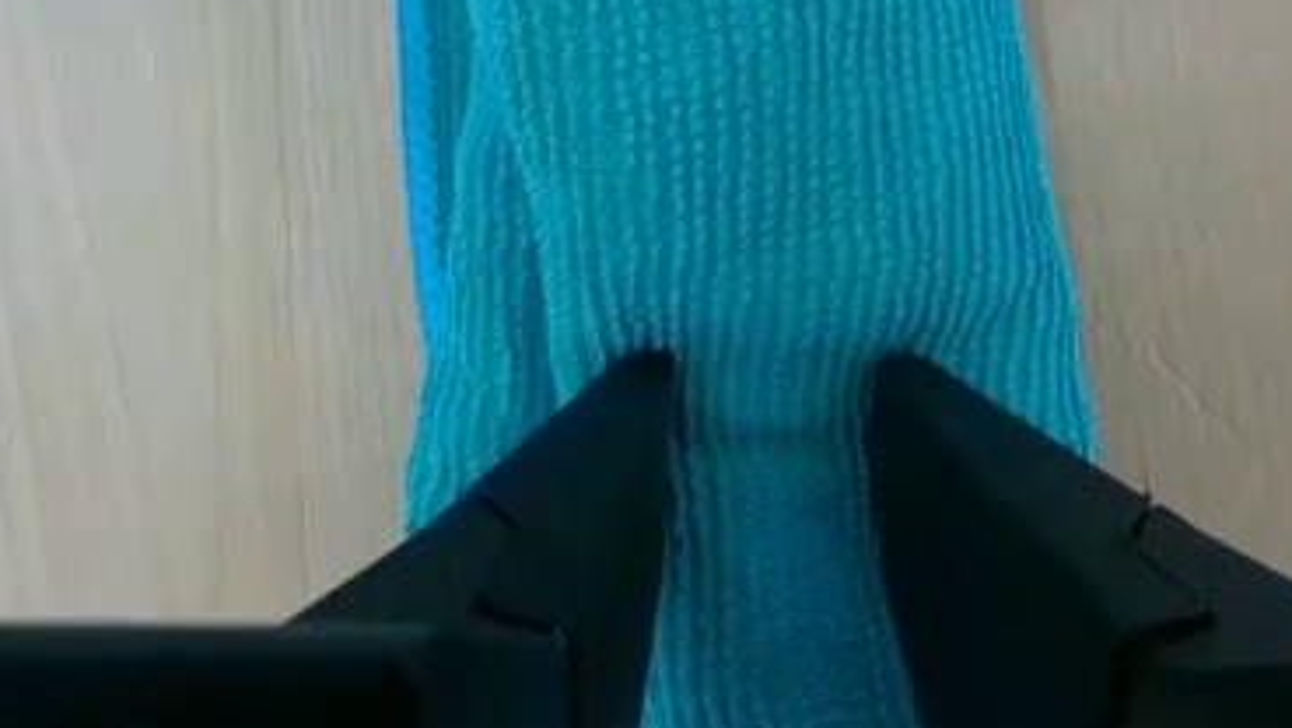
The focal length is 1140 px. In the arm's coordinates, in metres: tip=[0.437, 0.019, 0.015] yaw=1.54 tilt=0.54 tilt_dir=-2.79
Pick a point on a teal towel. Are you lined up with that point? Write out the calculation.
Teal towel: at (726, 152)
Going straight down, the gripper lands at: (775, 416)
Offset right in the image: about -0.003 m
Offset up in the image: about 0.024 m
Image right, in the arm's axes = (cos(yaw), sin(yaw)) = (cos(1.54), sin(1.54)) = (0.031, 1.000)
Image up, in the arm's axes = (-sin(yaw), cos(yaw)) = (-1.000, 0.031)
Move = offset right * image right + offset up * image up = -0.003 * (0.031, 1.000) + 0.024 * (-1.000, 0.031) = (-0.024, -0.002) m
Goal = tip + move = (0.437, 0.019) + (-0.024, -0.002) = (0.413, 0.017) m
Distance to move = sqrt((-0.024)^2 + (-0.002)^2) = 0.024 m
Lined up (within 0.02 m)? 0.024 >= 0.02, so no
